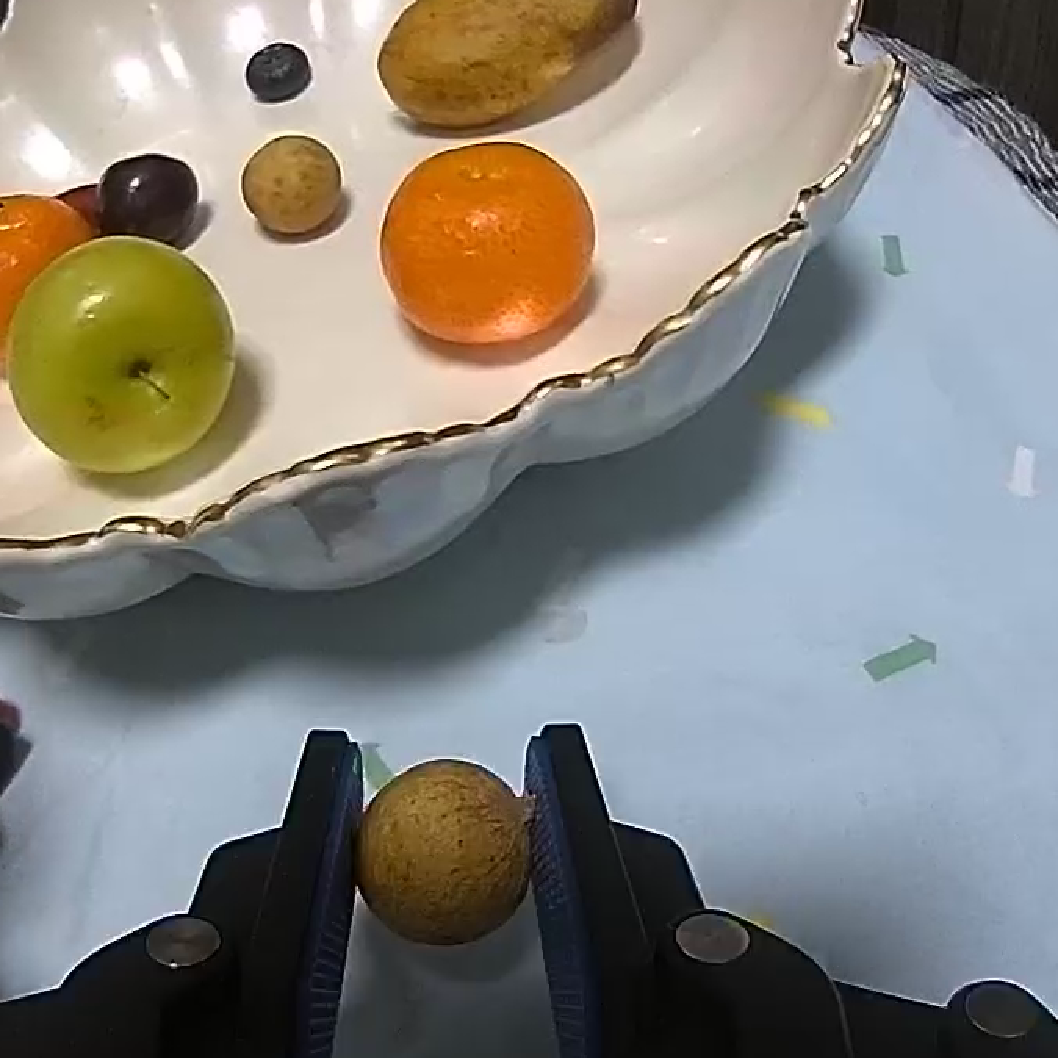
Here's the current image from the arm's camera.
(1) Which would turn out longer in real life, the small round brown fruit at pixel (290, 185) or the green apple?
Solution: green apple
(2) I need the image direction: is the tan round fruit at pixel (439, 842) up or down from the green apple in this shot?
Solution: down
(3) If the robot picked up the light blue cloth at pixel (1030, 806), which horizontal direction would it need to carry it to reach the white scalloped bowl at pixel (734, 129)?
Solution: left
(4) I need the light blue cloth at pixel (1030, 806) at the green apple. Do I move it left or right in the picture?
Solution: left
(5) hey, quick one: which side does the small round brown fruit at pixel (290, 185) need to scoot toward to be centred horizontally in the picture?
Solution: right
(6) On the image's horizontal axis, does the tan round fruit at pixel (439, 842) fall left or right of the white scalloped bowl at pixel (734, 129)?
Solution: left
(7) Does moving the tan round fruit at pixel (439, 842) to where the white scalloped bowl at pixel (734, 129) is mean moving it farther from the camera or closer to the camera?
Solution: farther
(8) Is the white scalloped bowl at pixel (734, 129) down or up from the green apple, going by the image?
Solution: up
